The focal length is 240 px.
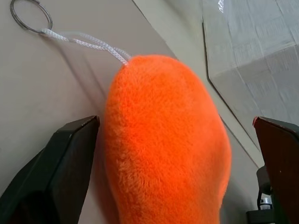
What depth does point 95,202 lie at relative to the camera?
98 millimetres

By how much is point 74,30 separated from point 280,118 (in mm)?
318

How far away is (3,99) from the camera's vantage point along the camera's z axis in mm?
85

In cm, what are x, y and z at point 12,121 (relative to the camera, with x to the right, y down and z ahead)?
(-4.9, 0.3, 8.5)

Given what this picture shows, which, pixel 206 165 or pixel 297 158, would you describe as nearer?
pixel 297 158

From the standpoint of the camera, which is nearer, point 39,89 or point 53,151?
point 53,151

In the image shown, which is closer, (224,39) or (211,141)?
(211,141)

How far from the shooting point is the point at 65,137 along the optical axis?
7.5cm

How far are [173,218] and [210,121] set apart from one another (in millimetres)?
49

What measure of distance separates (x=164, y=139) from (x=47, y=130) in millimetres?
46

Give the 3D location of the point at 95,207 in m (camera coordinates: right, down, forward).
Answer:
(-0.022, 0.039, 0.097)

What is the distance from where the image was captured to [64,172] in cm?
6.7

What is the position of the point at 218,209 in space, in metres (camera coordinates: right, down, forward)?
(0.032, 0.045, 0.108)

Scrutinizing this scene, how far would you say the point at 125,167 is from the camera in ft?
0.28

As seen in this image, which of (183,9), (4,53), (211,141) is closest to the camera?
(4,53)

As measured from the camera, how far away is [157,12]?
210 mm

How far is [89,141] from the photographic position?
0.293 feet

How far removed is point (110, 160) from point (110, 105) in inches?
0.84

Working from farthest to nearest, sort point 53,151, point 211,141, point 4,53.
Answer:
point 211,141
point 4,53
point 53,151

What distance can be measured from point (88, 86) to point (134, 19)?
0.08m

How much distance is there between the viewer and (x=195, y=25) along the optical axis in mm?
300

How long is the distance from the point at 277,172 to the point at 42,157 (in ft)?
0.26

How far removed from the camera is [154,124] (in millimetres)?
93
